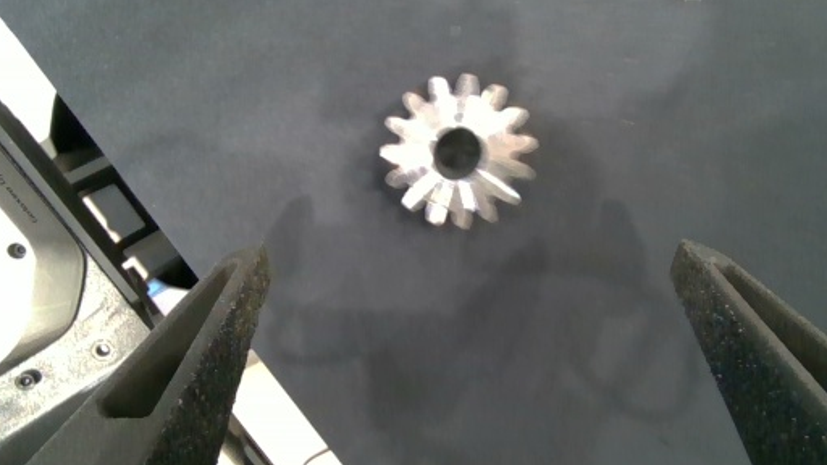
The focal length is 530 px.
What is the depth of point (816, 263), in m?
0.18
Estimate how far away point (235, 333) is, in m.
0.10
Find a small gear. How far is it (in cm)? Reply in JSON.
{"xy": [457, 149], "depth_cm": 14.9}
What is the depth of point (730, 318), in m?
0.10
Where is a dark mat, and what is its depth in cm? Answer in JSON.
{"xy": [658, 183], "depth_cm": 16.9}
